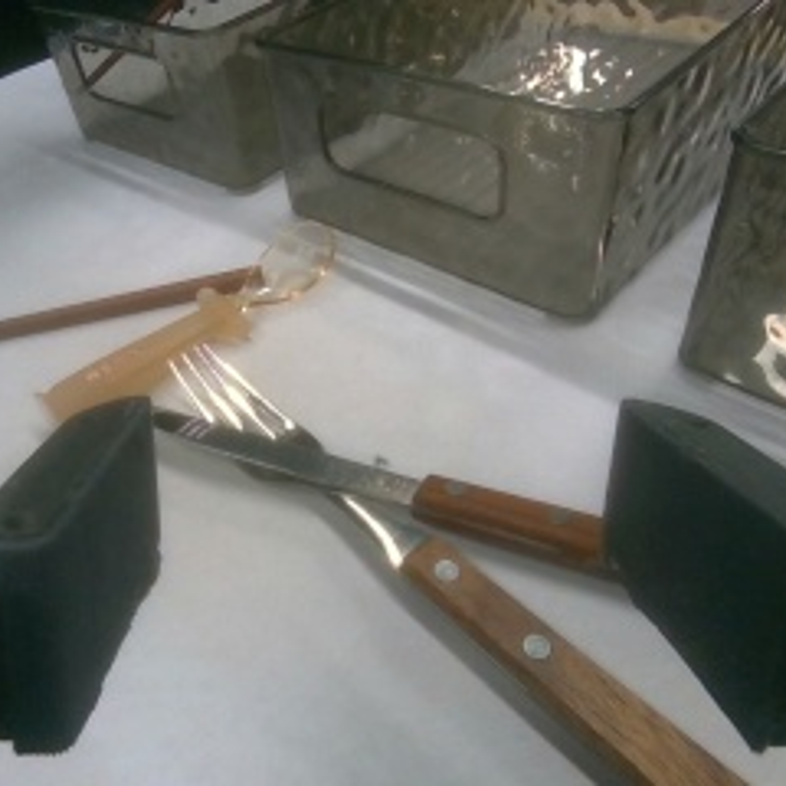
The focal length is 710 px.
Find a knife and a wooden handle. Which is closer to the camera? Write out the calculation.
Knife: at (522, 525), depth ~ 18.3 cm
Wooden handle: at (604, 712), depth ~ 14.6 cm
Depths: 14.6 < 18.3
Closer to the camera: wooden handle
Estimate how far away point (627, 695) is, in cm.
14.8
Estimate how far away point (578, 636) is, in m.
0.17
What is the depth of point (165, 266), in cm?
31.2
